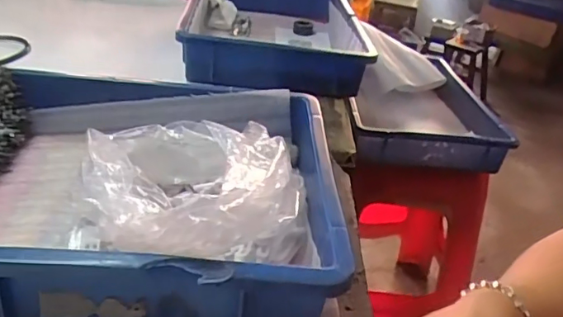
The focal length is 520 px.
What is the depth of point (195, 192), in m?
0.358
